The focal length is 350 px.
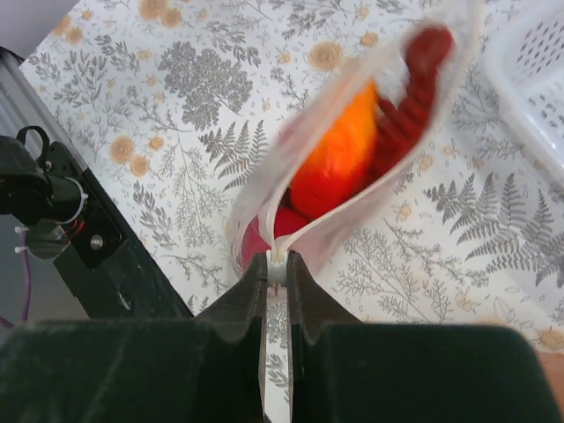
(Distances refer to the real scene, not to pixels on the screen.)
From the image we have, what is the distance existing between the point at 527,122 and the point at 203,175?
1.129 ft

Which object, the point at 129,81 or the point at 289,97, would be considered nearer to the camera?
the point at 289,97

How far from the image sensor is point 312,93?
0.42 meters

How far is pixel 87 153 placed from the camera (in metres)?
0.50

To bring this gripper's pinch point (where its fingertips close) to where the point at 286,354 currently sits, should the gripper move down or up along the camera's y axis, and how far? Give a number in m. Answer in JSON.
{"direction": "down", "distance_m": 0.138}

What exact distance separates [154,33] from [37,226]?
32.9 centimetres

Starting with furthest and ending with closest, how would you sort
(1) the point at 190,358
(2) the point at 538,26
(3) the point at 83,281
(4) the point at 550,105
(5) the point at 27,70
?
(5) the point at 27,70, (3) the point at 83,281, (4) the point at 550,105, (2) the point at 538,26, (1) the point at 190,358

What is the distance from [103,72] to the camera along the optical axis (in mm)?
512

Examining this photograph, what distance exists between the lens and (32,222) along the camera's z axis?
415mm

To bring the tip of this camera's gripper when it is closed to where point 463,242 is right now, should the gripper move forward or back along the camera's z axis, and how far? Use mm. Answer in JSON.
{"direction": "forward", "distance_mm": 210}

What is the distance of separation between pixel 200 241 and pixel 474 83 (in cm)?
36.6

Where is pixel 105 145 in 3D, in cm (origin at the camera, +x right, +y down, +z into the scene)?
(-25.4, -10.0, 49.3)

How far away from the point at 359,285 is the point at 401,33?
0.30 m

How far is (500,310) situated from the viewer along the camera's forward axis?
13.49 inches

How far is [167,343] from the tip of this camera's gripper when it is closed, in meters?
0.12

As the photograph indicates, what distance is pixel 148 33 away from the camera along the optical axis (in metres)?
0.50

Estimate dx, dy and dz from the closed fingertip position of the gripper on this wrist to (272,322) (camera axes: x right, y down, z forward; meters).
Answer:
(-0.010, 0.104, 0.249)

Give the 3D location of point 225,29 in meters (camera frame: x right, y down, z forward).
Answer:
(-0.078, -0.253, 0.468)

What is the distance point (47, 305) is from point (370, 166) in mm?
487

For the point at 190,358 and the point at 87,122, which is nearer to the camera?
the point at 190,358

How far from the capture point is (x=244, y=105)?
44.5 cm

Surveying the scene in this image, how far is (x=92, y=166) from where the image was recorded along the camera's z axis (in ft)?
1.62

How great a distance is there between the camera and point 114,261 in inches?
18.29

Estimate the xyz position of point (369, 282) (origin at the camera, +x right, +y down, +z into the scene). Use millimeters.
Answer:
(95, 73, 378)

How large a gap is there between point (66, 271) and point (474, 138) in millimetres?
547

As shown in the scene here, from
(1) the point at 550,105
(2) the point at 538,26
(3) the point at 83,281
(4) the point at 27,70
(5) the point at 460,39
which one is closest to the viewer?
(2) the point at 538,26
